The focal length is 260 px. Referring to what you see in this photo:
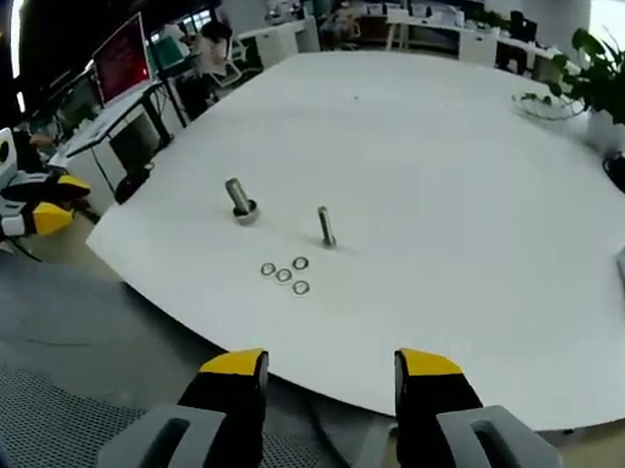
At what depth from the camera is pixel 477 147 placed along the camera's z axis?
38.1 cm

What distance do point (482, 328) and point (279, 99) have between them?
70.4cm

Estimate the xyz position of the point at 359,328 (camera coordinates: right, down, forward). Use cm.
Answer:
(4.6, 9.3, 23.7)

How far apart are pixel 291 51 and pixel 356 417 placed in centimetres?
408.6

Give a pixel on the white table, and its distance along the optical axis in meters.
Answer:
[446,167], 0.359 meters

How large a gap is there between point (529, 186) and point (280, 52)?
3.741 m

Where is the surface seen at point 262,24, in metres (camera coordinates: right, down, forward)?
(-1.066, -4.264, 3.881)

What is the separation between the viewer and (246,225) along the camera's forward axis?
1.162 feet

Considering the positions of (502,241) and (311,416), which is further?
(502,241)

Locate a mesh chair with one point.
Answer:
[45,398]

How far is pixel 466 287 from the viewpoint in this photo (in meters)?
0.238

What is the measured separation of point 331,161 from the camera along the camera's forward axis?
412 millimetres

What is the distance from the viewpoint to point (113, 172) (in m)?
1.542

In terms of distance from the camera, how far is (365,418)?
182 mm

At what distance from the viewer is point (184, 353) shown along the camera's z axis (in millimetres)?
251

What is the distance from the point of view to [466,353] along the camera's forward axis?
196 millimetres

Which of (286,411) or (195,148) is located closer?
(286,411)

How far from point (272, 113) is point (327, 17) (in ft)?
13.836

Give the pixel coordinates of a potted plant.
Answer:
[613, 88]

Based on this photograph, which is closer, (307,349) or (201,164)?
(307,349)

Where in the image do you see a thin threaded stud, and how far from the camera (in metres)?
(327, 226), 0.281 metres
